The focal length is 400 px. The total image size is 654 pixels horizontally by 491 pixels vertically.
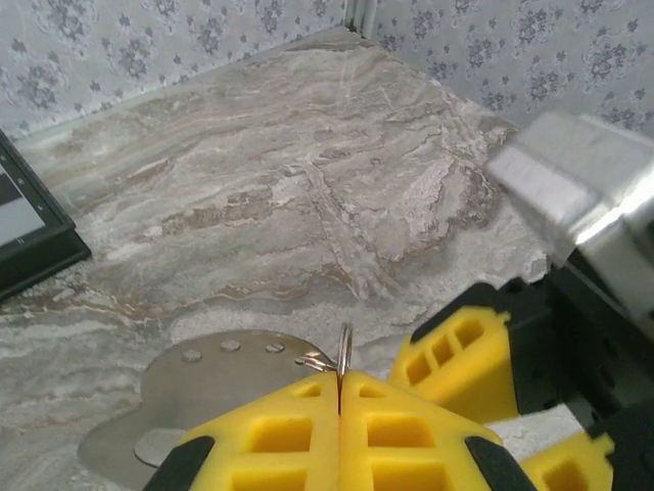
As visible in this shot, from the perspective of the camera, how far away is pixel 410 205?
1.509ft

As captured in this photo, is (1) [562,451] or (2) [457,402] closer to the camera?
(1) [562,451]

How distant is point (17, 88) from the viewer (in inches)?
17.18

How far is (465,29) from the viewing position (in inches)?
25.54

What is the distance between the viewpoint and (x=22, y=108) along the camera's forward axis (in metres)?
0.452

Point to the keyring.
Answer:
(344,351)

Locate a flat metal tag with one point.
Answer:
(194, 394)

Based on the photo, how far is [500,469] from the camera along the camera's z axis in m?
0.055

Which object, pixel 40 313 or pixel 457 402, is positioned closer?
pixel 457 402

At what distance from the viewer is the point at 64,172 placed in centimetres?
42.4

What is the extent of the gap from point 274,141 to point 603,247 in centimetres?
45.4

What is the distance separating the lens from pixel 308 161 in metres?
0.483

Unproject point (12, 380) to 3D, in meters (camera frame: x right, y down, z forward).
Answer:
(-0.238, 0.100, 0.295)

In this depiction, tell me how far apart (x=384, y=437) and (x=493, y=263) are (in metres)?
0.385

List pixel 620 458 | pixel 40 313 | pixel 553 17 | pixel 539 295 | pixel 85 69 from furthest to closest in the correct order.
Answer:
pixel 553 17 → pixel 85 69 → pixel 40 313 → pixel 539 295 → pixel 620 458

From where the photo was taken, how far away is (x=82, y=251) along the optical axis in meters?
0.361

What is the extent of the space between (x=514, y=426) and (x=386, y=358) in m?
0.114

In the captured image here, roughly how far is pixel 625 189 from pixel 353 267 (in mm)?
325

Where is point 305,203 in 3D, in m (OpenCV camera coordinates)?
(-0.030, -0.047, 0.440)
